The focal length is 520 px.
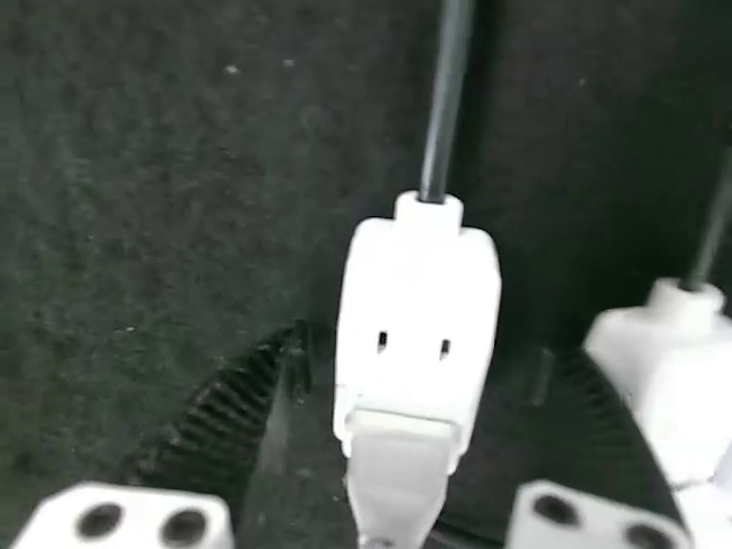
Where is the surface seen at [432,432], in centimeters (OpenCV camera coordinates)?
(1.4, 3.2, 10.0)

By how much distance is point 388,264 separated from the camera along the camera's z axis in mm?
94

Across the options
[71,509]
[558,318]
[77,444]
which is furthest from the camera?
[77,444]

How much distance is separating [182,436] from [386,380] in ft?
0.123

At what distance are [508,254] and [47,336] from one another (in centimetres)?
11.0

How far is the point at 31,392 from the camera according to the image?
0.135m

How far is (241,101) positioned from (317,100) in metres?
0.014

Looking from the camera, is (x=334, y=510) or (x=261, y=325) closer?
(x=261, y=325)

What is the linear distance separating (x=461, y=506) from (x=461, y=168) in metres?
0.099

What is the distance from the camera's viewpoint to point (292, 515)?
0.502 feet

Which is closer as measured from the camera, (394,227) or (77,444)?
(394,227)

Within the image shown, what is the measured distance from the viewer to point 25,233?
11.3 cm

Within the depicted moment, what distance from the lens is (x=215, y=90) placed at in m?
0.096

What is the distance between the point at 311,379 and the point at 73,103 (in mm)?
76

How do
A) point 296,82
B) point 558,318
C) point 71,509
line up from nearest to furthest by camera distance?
point 71,509
point 296,82
point 558,318

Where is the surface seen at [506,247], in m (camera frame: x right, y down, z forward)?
(0.031, -0.004, 0.109)

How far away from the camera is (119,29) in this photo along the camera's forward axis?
9.2 cm

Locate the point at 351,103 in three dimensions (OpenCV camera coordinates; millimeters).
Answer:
(-1, -30, 96)

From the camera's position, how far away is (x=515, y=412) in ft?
0.429

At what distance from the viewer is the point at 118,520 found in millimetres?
71

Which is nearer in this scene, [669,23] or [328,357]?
[669,23]

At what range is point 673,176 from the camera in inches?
3.93

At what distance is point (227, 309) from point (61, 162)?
45mm
